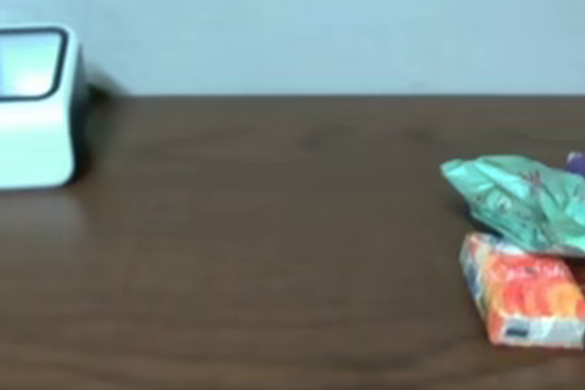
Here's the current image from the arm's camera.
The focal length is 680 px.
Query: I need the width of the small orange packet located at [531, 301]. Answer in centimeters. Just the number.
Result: 6
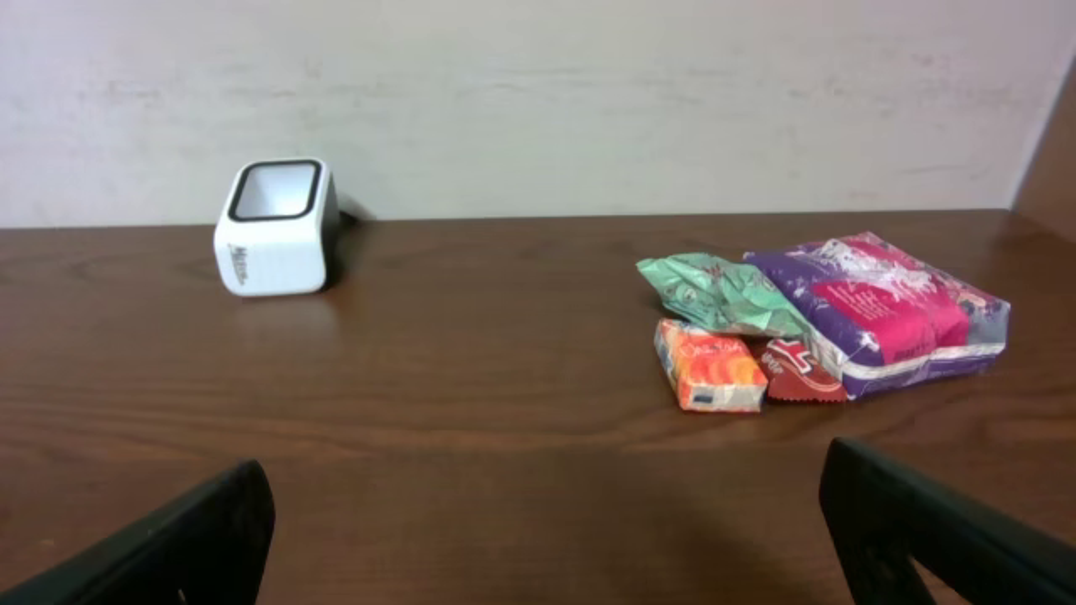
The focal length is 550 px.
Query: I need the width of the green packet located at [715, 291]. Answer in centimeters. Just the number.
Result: 5
